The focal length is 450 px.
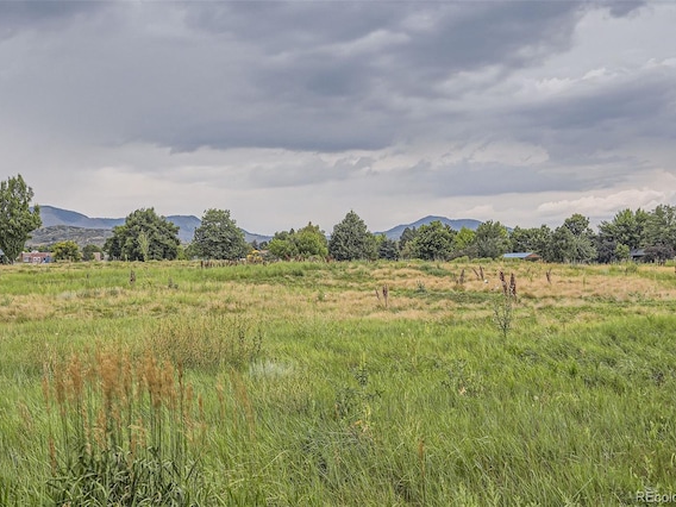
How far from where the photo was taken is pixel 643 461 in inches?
127

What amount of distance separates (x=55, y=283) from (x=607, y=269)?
33.4m

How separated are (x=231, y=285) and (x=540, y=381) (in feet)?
67.2

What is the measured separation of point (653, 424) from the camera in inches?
151

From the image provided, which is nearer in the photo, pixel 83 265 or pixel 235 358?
pixel 235 358

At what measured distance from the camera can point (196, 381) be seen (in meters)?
5.38

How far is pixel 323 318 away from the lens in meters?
12.0

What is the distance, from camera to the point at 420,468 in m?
3.10

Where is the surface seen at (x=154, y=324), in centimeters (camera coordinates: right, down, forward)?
(-418, 162, 1029)

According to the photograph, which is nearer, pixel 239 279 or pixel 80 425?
pixel 80 425

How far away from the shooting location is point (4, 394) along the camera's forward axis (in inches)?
192

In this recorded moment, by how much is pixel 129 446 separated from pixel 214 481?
1.95 feet

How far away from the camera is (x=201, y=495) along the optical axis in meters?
2.68

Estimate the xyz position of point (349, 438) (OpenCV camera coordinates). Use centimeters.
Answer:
(9, 145, 355)

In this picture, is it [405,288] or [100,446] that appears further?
[405,288]

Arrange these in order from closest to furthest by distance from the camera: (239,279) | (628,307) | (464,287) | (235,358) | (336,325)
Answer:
(235,358), (336,325), (628,307), (464,287), (239,279)

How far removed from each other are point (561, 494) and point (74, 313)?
1416 centimetres

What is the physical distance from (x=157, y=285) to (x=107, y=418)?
21358mm

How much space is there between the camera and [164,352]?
648 cm

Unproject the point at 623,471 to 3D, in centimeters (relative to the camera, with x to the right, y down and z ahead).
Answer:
(188, 145, 303)

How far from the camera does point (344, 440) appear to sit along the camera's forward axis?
3479 mm

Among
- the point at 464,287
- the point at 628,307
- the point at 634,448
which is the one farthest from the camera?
the point at 464,287

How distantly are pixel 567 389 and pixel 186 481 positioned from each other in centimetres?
419
